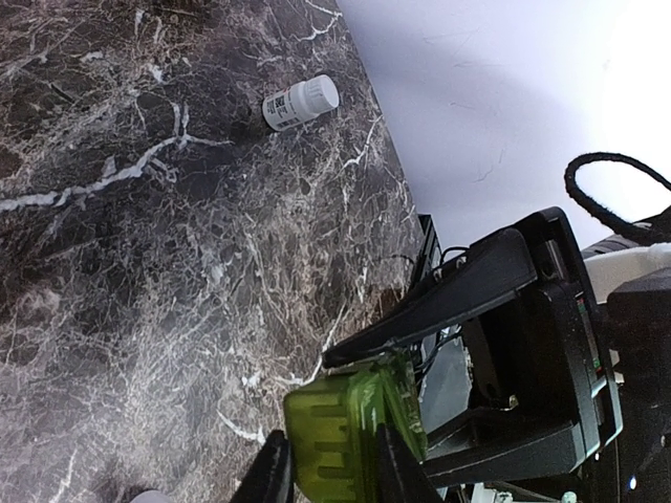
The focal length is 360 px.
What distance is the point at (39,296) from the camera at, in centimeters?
Somewhere near 12.7 cm.
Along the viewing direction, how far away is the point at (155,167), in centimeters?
The depth is 19.2 cm.
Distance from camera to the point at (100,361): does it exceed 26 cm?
no
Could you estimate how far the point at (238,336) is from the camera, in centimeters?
Its depth is about 23.5 cm.
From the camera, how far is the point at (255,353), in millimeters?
The depth is 246 mm.
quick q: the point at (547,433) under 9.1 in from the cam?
yes
